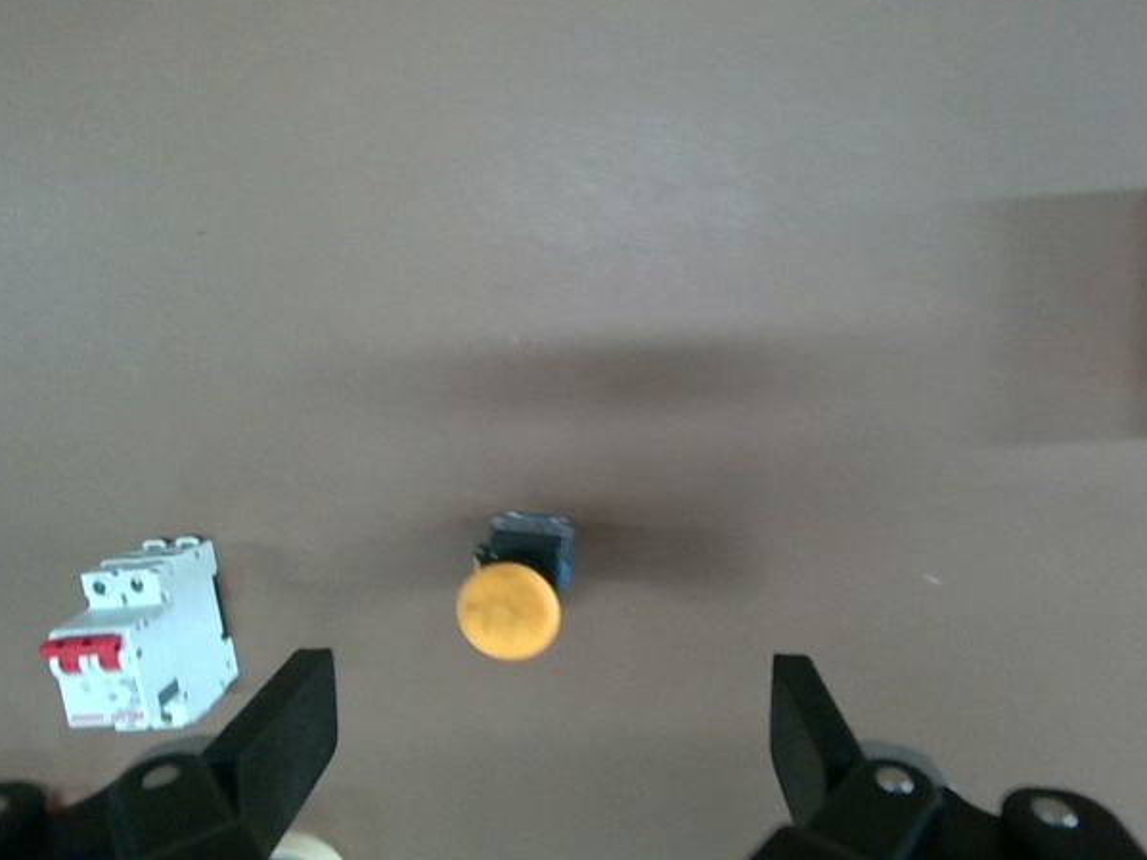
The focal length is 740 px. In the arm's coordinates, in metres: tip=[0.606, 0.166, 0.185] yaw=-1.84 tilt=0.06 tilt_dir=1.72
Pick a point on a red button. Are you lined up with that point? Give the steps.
Red button: pixel (66, 650)
Where the gripper would land: (605, 473)
Gap right in the picture: about -0.220 m
Gap up in the picture: about -0.059 m
Picture right, in the arm's axes = (cos(yaw), sin(yaw)) = (cos(-1.84), sin(-1.84)) = (-0.266, -0.964)
Picture up, in the arm's axes = (-sin(yaw), cos(yaw)) = (0.964, -0.266)
Move = gap right * picture right + gap up * picture up = -0.220 * (-0.266, -0.964) + (-0.059) * (0.964, -0.266) = (0.002, 0.228) m
Goal = tip + move = (0.606, 0.166) + (0.002, 0.228) = (0.608, 0.394) m
Distance to move = sqrt(0.002^2 + 0.228^2) = 0.228 m
Lined up (within 0.02 m)? 0.228 >= 0.02, so no
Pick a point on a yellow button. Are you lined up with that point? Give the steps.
Yellow button: pixel (510, 611)
Where the gripper would land: (605, 473)
Gap right in the picture: about -0.033 m
Gap up in the picture: about -0.037 m
Picture right, in the arm's axes = (cos(yaw), sin(yaw)) = (cos(-1.84), sin(-1.84)) = (-0.266, -0.964)
Picture up, in the arm's axes = (-sin(yaw), cos(yaw)) = (0.964, -0.266)
Move = gap right * picture right + gap up * picture up = -0.033 * (-0.266, -0.964) + (-0.037) * (0.964, -0.266) = (-0.027, 0.042) m
Goal = tip + move = (0.606, 0.166) + (-0.027, 0.042) = (0.579, 0.208) m
Distance to move = sqrt((-0.027)^2 + 0.042^2) = 0.050 m
Lined up (within 0.02 m)? 0.050 >= 0.02, so no
